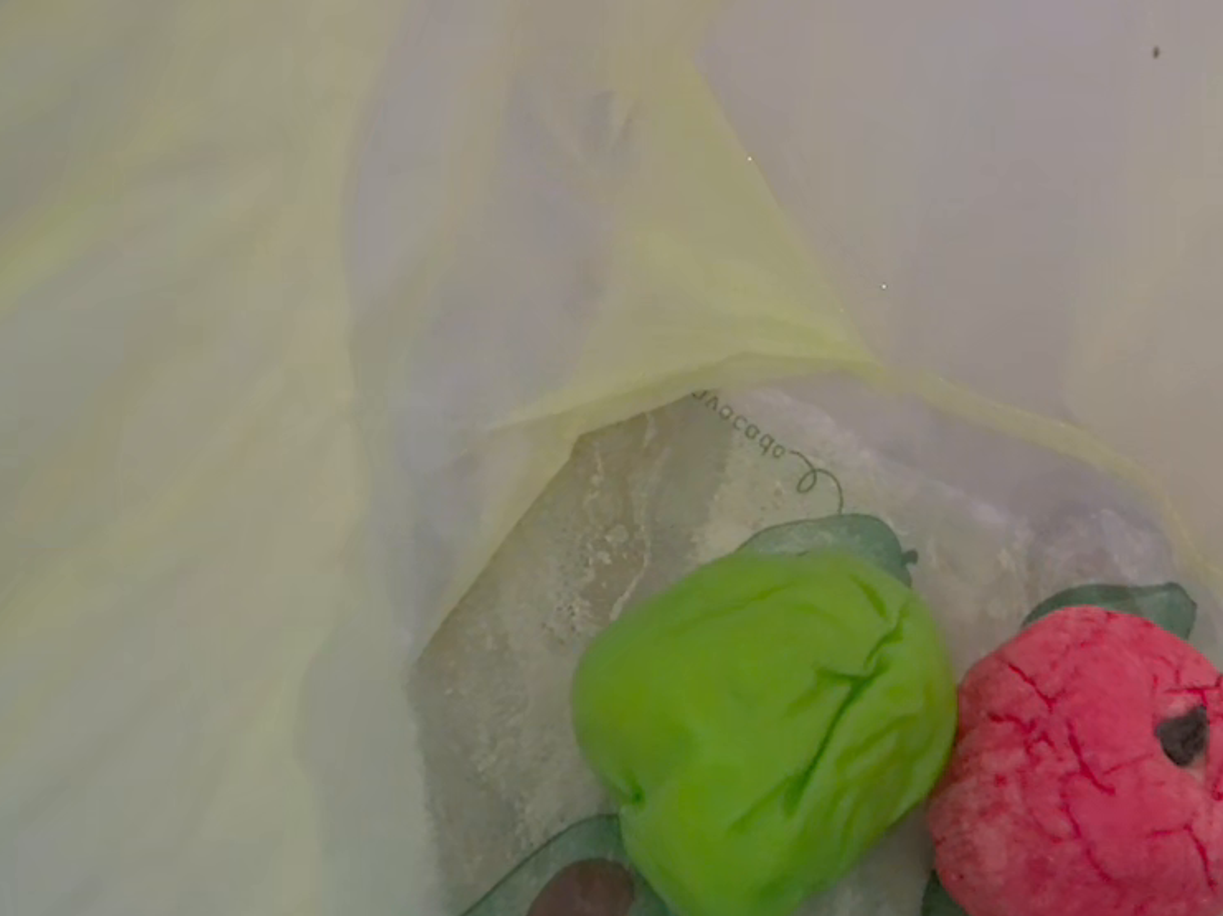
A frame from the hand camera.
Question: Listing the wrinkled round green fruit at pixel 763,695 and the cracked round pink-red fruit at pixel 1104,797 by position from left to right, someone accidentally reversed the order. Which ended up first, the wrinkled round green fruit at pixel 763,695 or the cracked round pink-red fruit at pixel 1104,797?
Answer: The cracked round pink-red fruit.

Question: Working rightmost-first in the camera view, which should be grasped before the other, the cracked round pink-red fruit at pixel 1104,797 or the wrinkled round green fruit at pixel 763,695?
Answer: The cracked round pink-red fruit.

